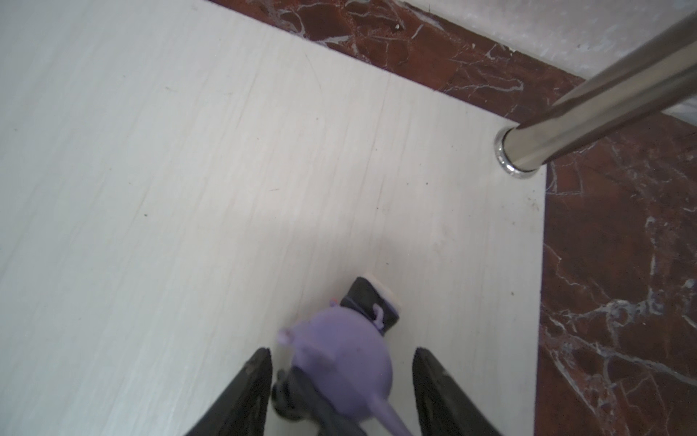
Q: Is the surface at (x=121, y=336) or the surface at (x=378, y=156) the nearer one? Reply in plain English.
A: Of the surface at (x=121, y=336) and the surface at (x=378, y=156), the shallower in depth is the surface at (x=121, y=336).
Q: Compute the depth of the shelf near (x=189, y=170) in camera coordinates. (in m) Reply in plain English.
A: The depth of the shelf near (x=189, y=170) is 0.112 m.
Q: Estimate the true distance between the shelf near (x=189, y=170) and the surface at (x=409, y=296). (in m) Reply in plain English.
A: The Euclidean distance from the shelf near (x=189, y=170) to the surface at (x=409, y=296) measures 0.116 m.
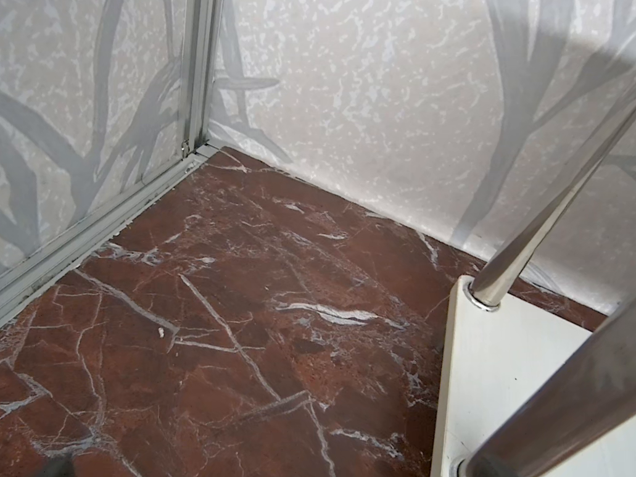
Q: Is the surface at (x=72, y=131) or the metal shelf post near (x=629, y=115) the nearer one? Reply in plain English.
A: Of the surface at (x=72, y=131) and the metal shelf post near (x=629, y=115), the shallower in depth is the metal shelf post near (x=629, y=115).
Q: Compute the depth of the surface at (x=58, y=144) in camera coordinates. (in m) Reply in plain English.
A: The depth of the surface at (x=58, y=144) is 0.382 m.
Q: Estimate the true distance between the metal shelf post near (x=629, y=115) and the surface at (x=522, y=171). (in m) Reply in plain English.
A: The Euclidean distance from the metal shelf post near (x=629, y=115) to the surface at (x=522, y=171) measures 0.245 m.
